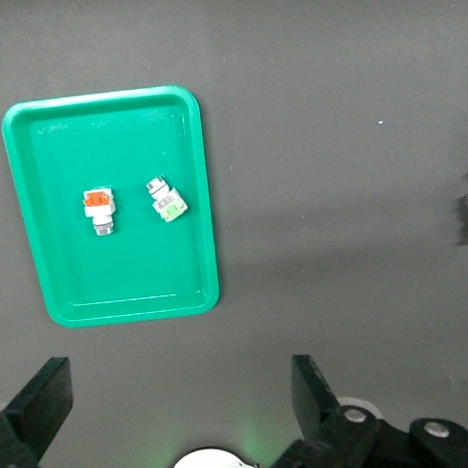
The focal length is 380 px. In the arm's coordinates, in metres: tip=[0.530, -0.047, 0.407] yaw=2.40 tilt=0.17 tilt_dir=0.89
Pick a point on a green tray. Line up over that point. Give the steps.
Green tray: at (150, 270)
Spot straight below the gripper: (196, 213)
Offset right in the image: about -0.073 m
Offset up in the image: about -0.092 m
Image right, in the arm's axes = (cos(yaw), sin(yaw)) = (cos(2.40), sin(2.40)) = (-0.737, 0.675)
Image up, in the arm's axes = (-sin(yaw), cos(yaw)) = (-0.675, -0.737)
Move = offset right * image right + offset up * image up = -0.073 * (-0.737, 0.675) + (-0.092) * (-0.675, -0.737) = (0.116, 0.019) m
New position = tip + move = (0.530, -0.047) + (0.116, 0.019) = (0.646, -0.028) m
Distance to move = sqrt(0.116^2 + 0.019^2) = 0.118 m
Lined up to begin with (within 0.02 m)? 0.118 >= 0.02, so no
